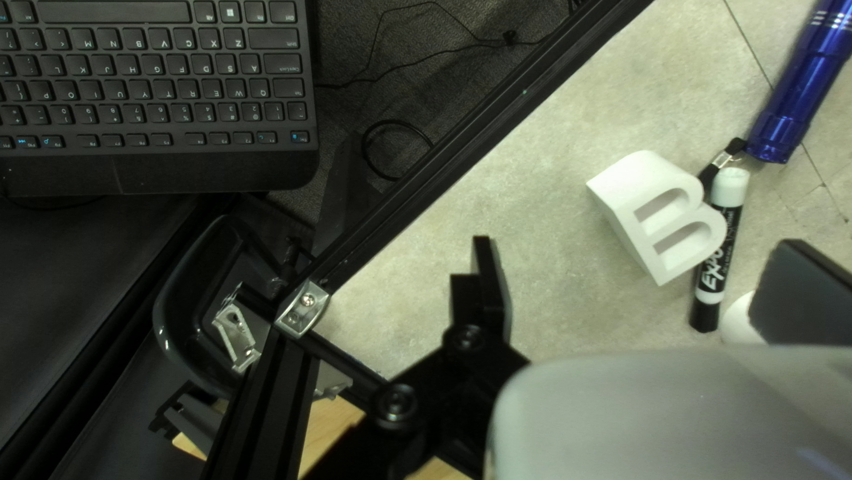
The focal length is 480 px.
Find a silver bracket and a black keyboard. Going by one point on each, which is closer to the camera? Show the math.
Silver bracket: pixel (304, 310), depth ≈ 31.1 cm
Black keyboard: pixel (151, 103), depth ≈ 40.7 cm
Comparison: 31.1 < 40.7
Answer: silver bracket
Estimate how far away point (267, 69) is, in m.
0.408
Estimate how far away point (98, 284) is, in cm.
58.4
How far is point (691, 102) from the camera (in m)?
0.268
